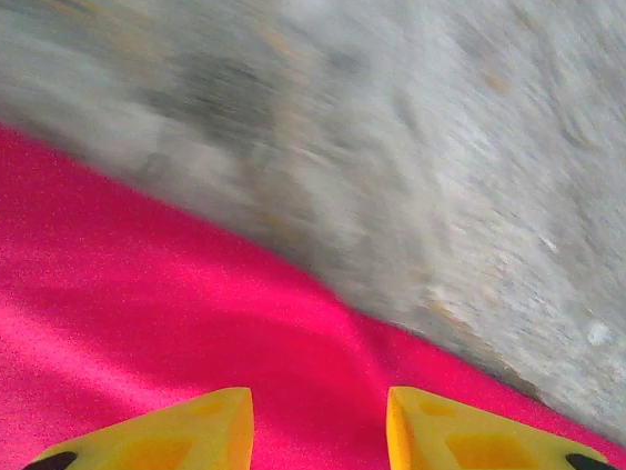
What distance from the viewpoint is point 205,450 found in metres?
0.064

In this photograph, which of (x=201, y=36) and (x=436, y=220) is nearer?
(x=201, y=36)

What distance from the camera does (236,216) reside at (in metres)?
0.135

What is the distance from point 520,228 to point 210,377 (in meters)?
0.123

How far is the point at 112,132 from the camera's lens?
12.1 cm

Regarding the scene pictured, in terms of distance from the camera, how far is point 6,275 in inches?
4.88

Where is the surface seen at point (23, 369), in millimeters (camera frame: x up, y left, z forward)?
(-42, 90, 133)

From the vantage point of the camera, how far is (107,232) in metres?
0.126

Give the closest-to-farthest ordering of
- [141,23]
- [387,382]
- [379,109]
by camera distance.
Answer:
1. [141,23]
2. [379,109]
3. [387,382]

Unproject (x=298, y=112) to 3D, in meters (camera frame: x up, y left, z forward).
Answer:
(0.036, 0.004, 0.130)

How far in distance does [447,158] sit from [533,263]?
0.058 metres

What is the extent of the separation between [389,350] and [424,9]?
113mm

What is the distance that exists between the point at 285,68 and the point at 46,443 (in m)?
0.142

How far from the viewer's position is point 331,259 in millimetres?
146

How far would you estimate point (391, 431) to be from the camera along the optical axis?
0.087m

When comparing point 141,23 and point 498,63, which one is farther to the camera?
point 498,63

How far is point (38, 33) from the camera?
0.111 metres

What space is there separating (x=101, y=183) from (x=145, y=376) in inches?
2.48

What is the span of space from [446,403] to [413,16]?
4.28 inches

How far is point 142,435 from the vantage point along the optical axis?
2.73 inches

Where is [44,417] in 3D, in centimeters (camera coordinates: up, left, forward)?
(-5.9, 8.7, 13.8)

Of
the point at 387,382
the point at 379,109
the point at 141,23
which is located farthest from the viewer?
the point at 387,382
